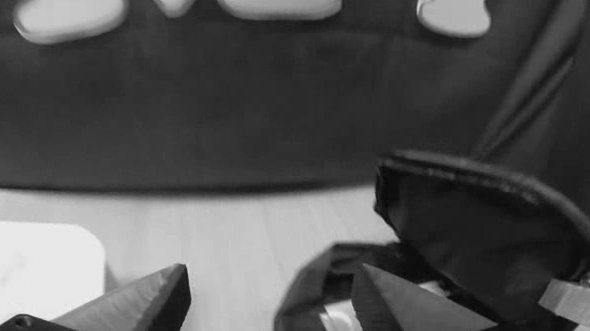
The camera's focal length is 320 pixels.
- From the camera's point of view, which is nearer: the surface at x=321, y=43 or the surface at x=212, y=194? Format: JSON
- {"result": "surface at x=321, y=43"}
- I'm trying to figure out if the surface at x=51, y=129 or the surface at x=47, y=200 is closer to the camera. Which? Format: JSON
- {"result": "surface at x=51, y=129"}
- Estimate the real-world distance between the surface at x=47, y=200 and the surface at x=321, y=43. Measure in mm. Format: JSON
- {"result_mm": 556}
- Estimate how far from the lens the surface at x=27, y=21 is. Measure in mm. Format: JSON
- {"result_mm": 206}
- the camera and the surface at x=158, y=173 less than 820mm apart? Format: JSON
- {"result": true}
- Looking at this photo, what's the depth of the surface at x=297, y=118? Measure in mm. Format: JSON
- {"result_mm": 422}
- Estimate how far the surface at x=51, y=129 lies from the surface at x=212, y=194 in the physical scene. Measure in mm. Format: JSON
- {"result_mm": 302}
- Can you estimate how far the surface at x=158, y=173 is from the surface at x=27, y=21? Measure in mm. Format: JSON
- {"result_mm": 306}
